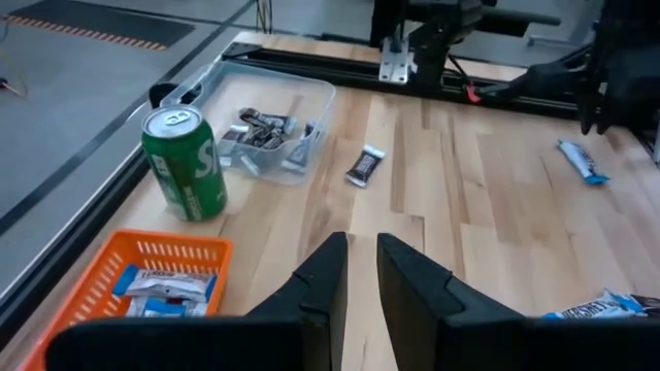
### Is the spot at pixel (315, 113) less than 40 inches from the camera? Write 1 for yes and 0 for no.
1

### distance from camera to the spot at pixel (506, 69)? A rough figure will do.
26 inches

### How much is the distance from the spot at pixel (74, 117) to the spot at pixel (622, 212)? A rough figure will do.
91 inches

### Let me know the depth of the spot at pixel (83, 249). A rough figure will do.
14 inches

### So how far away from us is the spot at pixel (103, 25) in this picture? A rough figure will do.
104 inches

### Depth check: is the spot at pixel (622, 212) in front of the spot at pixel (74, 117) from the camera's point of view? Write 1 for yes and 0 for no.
1

